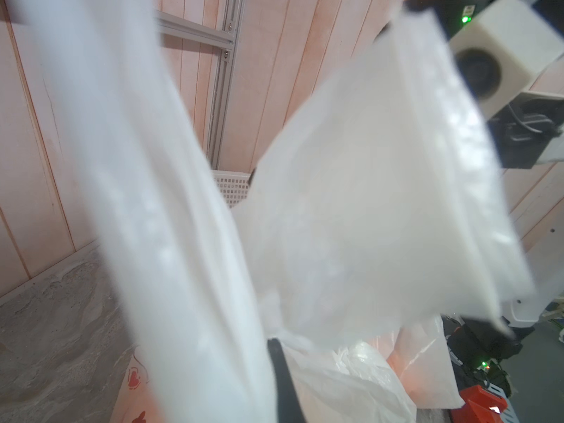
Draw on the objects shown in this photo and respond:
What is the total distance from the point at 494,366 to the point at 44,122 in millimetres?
881

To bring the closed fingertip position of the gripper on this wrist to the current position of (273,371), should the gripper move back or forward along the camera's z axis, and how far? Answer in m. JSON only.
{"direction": "back", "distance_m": 0.020}

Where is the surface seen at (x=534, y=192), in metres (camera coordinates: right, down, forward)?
(0.646, -0.045, 0.644)

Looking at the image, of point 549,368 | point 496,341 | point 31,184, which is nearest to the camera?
point 31,184

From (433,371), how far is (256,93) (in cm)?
71.7

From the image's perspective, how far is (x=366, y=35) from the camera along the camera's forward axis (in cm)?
60.0

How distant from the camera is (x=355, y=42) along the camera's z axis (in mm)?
610

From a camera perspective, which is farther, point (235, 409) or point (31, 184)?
point (31, 184)

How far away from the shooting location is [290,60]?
2.146 ft

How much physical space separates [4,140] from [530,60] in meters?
0.501

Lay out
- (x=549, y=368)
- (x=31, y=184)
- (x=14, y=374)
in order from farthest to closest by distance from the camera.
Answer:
(x=549, y=368)
(x=31, y=184)
(x=14, y=374)

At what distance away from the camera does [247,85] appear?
0.701m

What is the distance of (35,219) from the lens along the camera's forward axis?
1.179 feet

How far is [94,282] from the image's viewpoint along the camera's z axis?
38.8cm

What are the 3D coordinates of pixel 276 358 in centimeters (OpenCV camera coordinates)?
(-0.2, 4.7, 8.0)

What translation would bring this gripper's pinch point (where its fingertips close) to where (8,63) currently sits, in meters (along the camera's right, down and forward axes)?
(-0.335, -0.225, 0.185)

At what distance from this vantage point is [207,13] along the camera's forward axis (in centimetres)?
56.9

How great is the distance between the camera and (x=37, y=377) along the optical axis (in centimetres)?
27.3

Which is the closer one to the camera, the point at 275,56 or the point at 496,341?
the point at 496,341

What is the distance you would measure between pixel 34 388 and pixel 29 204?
243 mm

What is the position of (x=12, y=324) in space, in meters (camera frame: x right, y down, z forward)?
(-0.377, 0.148, 0.306)

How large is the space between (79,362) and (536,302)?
0.687m

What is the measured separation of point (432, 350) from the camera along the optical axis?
36.0cm

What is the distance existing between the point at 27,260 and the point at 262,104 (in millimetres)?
626

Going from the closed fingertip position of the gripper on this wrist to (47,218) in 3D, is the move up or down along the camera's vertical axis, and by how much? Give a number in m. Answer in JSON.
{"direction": "up", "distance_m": 0.042}

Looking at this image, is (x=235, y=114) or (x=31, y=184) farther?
(x=235, y=114)

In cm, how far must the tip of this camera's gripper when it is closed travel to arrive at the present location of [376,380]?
20.4
